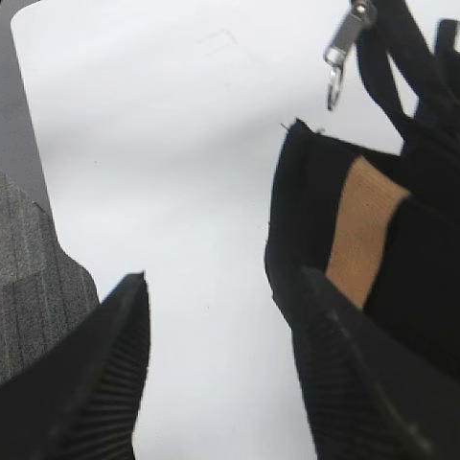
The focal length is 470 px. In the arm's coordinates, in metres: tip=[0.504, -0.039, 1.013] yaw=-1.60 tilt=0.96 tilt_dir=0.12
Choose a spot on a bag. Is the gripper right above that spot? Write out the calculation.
Bag: at (454, 307)
Where the gripper would land: (286, 419)
Error right in the picture: about 0.084 m
Error up in the picture: about 0.027 m
Picture right, in the arm's axes = (cos(yaw), sin(yaw)) = (cos(-1.60), sin(-1.60)) = (-0.029, -1.000)
Picture up, in the arm's axes = (-sin(yaw), cos(yaw)) = (1.000, -0.029)
Move = error right * picture right + error up * picture up = 0.084 * (-0.029, -1.000) + 0.027 * (1.000, -0.029) = (0.025, -0.085) m
Goal = tip + move = (0.504, -0.039) + (0.025, -0.085) = (0.529, -0.124) m
Distance to move = sqrt(0.025^2 + (-0.085)^2) = 0.089 m
Lined up (within 0.02 m)? 0.089 >= 0.02, so no
